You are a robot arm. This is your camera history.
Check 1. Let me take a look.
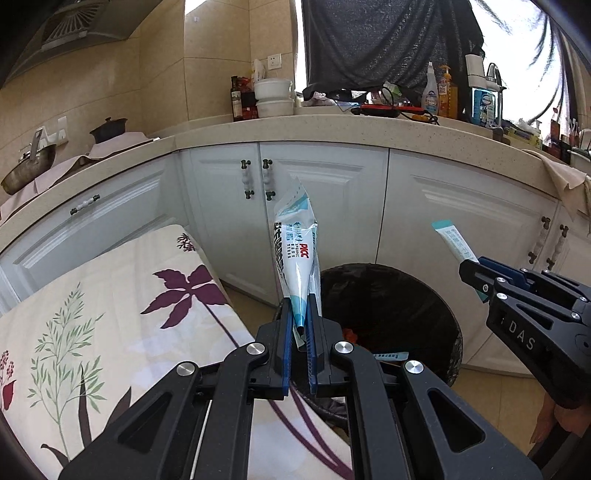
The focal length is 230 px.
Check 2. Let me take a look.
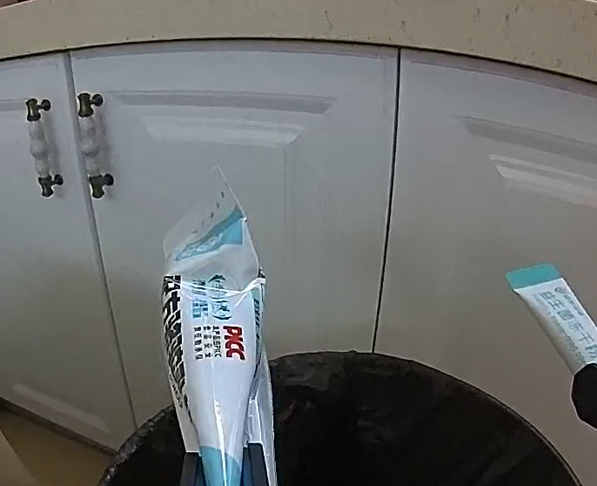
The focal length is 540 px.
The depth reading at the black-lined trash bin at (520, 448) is 0.288 metres.
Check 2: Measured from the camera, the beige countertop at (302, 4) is 0.394 metres away.
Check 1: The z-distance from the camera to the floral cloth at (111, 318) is 0.208 metres.
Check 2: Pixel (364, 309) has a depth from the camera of 0.526 metres.
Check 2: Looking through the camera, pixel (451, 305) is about 0.488 metres away.
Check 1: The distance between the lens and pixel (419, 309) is 0.328 metres.
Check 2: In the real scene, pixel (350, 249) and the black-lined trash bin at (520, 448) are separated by 0.260 metres, point to point.
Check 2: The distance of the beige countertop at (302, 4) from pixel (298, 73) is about 0.067 metres.
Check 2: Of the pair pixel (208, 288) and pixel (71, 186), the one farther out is pixel (71, 186).
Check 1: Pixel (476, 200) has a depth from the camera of 0.354 metres.
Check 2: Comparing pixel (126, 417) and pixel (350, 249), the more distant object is pixel (126, 417).
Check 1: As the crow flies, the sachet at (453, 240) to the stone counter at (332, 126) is 0.360 metres.
